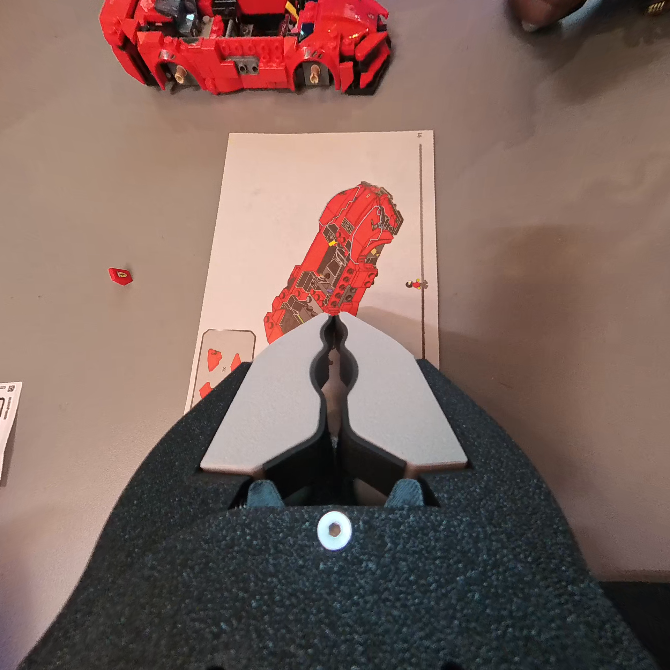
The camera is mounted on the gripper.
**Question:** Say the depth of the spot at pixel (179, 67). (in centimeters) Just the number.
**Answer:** 17.6

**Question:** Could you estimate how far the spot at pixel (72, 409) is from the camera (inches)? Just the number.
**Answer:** 5.8

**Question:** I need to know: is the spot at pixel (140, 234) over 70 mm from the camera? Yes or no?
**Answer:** yes

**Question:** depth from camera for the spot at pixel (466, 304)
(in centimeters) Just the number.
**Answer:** 14.4

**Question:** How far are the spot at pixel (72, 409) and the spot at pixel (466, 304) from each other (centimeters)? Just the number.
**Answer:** 21.2

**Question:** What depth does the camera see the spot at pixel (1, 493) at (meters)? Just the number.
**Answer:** 0.139

